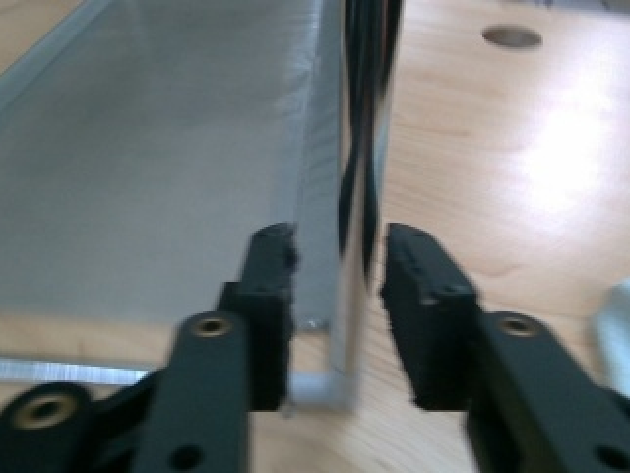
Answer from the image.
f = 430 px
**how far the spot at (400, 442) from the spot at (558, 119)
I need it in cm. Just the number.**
23.9

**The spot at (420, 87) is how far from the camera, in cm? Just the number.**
31.4

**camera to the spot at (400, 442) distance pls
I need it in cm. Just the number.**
14.9

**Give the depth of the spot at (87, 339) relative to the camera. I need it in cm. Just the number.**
17.6

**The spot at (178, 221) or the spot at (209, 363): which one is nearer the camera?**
spot at (209, 363)

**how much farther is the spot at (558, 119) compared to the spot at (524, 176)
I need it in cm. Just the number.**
4.0

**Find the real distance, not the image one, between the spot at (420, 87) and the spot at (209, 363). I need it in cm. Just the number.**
29.8

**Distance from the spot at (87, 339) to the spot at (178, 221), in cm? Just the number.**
7.3

